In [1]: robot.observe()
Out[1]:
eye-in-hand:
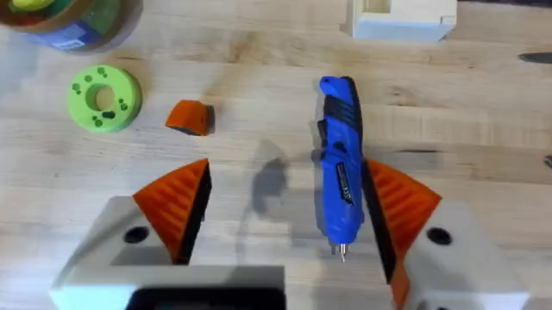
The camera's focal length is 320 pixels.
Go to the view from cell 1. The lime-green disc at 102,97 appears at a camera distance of 42.3 cm.
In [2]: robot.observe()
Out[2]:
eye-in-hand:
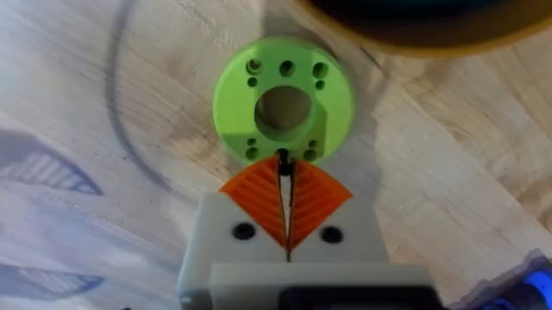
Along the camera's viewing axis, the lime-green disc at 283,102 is 20.8 cm out.
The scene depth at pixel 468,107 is 22.0 cm.
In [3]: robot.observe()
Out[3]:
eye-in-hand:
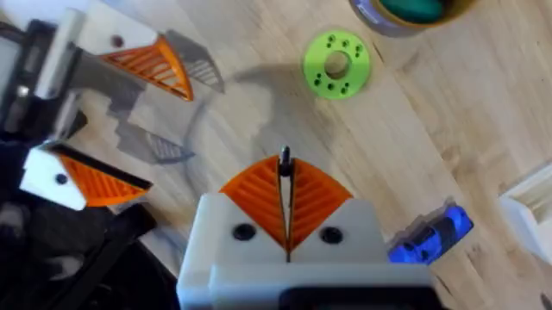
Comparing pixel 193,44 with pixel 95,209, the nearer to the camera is pixel 193,44.
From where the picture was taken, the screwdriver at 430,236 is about 47.8 cm away.
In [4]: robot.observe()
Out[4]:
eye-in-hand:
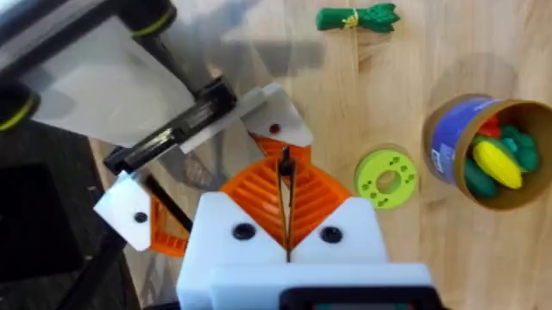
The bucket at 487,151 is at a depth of 37.4 cm.
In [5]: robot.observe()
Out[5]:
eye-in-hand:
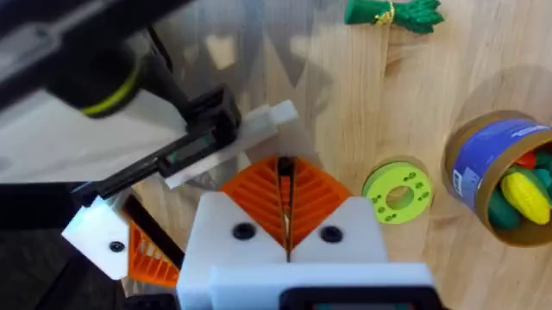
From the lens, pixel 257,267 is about 11.7 cm away.
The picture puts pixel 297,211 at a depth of 15.8 cm.
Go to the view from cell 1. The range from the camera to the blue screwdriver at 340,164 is 37.0 cm.
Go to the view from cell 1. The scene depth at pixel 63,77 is 42.9 cm.
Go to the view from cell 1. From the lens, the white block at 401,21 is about 37.2 cm away.
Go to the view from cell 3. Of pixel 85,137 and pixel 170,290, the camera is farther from pixel 170,290.
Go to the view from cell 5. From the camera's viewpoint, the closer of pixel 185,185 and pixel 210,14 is pixel 210,14.
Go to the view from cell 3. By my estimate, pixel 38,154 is 26.3 cm from the camera.
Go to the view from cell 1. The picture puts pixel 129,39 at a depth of 43.0 cm.
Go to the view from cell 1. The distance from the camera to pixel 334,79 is 38.5 cm.
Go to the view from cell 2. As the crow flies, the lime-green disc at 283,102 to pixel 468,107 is 12.9 cm.
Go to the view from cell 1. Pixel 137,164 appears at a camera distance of 41.9 cm.
